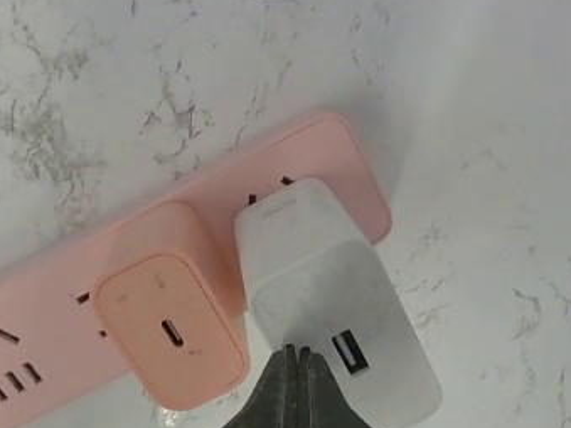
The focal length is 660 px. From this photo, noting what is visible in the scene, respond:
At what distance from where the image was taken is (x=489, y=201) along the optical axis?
234mm

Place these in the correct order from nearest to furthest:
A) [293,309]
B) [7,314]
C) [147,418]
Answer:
[293,309]
[7,314]
[147,418]

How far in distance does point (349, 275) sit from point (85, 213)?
11.0 cm

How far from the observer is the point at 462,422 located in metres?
0.257

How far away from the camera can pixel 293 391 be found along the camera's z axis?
11.7 cm

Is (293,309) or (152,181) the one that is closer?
(293,309)

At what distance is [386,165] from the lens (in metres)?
0.226

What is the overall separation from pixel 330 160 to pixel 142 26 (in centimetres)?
7.1

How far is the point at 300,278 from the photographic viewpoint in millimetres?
145

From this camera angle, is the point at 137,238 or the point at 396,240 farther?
the point at 396,240

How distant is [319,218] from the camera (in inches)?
6.37

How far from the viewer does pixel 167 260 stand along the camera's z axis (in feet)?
0.508

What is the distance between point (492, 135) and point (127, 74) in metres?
0.122

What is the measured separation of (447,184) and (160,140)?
0.098 meters

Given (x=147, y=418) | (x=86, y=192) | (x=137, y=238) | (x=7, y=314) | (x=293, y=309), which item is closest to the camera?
(x=293, y=309)

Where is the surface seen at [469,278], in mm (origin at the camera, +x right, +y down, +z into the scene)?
(68, 24, 241)

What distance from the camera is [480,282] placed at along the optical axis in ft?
0.793

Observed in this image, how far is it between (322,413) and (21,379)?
0.445ft

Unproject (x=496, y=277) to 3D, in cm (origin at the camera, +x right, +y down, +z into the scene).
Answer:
(7.8, 2.4, 24.2)

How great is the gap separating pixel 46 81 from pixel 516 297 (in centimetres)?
18.0

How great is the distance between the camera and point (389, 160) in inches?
8.91

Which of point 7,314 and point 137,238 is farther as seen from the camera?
point 7,314

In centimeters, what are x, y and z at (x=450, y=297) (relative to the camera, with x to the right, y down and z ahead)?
(6.2, 3.1, 24.2)
